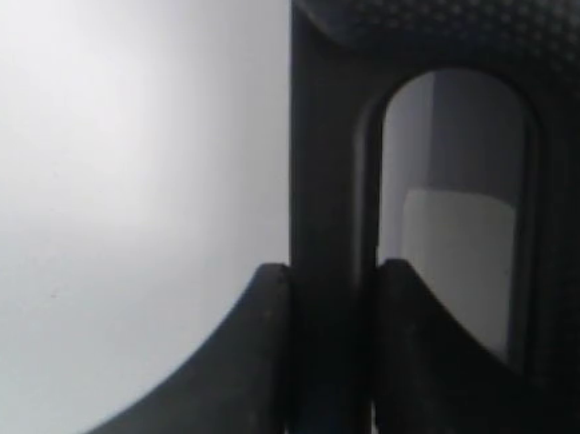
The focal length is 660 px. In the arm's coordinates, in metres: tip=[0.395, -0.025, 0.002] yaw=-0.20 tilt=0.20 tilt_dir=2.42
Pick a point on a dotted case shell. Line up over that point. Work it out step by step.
Dotted case shell: pixel (569, 32)
Going straight down, the gripper lands at: (335, 337)
Gap right in the picture ≈ 0.031 m
Gap up in the picture ≈ 0.056 m
Picture right, in the arm's axes = (cos(yaw), sin(yaw)) = (cos(-0.20), sin(-0.20)) = (0.980, -0.199)
Picture up, in the arm's axes = (-sin(yaw), cos(yaw)) = (0.199, 0.980)
Move = gap right * picture right + gap up * picture up = 0.031 * (0.980, -0.199) + 0.056 * (0.199, 0.980) = (0.042, 0.049) m
Goal = tip + move = (0.395, -0.025) + (0.042, 0.049) = (0.437, 0.024) m
Distance to move = sqrt(0.042^2 + 0.049^2) = 0.065 m
Lined up before moving (within 0.02 m)? 0.065 >= 0.02, so no
